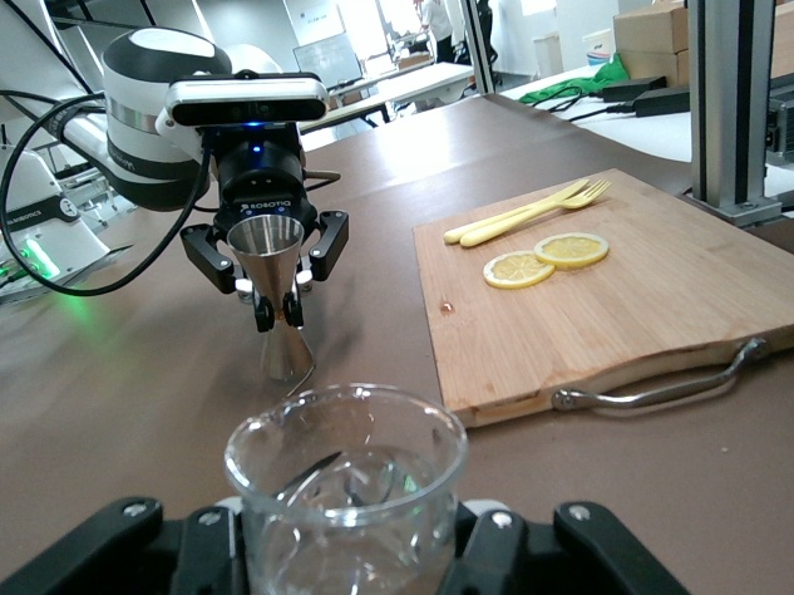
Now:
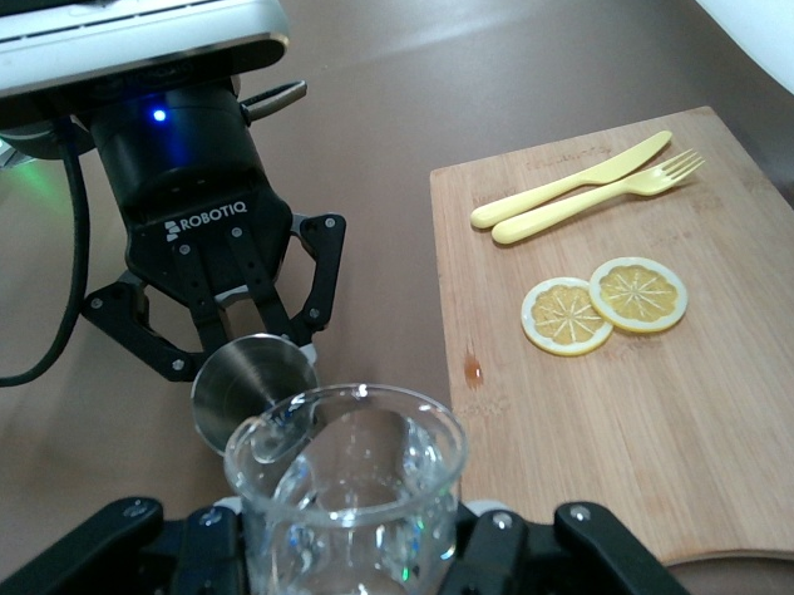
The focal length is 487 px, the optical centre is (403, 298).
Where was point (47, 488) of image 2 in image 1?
[54, 458]
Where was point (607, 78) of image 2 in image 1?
[545, 174]
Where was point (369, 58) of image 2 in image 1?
[367, 192]
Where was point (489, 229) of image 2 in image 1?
[458, 241]
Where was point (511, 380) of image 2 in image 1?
[477, 307]
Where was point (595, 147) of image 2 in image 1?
[535, 196]
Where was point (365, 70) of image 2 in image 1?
[364, 198]
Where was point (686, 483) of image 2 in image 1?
[618, 328]
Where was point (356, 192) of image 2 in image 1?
[354, 253]
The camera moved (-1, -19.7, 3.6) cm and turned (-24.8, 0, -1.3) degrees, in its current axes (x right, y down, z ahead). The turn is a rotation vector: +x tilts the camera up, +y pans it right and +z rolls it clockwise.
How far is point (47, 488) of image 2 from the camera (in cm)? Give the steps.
Match in image 1: (54, 458)
Lens distortion: small
With the camera's turn undone = (54, 458) rotated by (24.8, 0, 1.3) degrees = (67, 234)
Disparity in y = 234 - 488 = -254 px
Pixels from centre = 234 - 298 = -64 px
Depth = (focal length * move down - pixels from centre * move ahead) / disparity = (487 * (-19.7) - (-64) * 3.6) / (-254) = (-9593.9 - (-230.4)) / (-254) = -9363.5 / (-254) = 36.9 cm
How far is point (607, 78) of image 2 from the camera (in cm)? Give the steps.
Match in image 1: (545, 174)
Lens distortion: small
With the camera's turn undone = (545, 174) rotated by (24.8, 0, 1.3) degrees = (586, -93)
Disparity in y = -93 - 78 = -171 px
Pixels from centre = -93 - 298 = -391 px
Depth = (focal length * move down - pixels from centre * move ahead) / disparity = (487 * (-19.7) - (-391) * 3.6) / (-171) = (-9593.9 - (-1407.6)) / (-171) = -8186.3 / (-171) = 47.9 cm
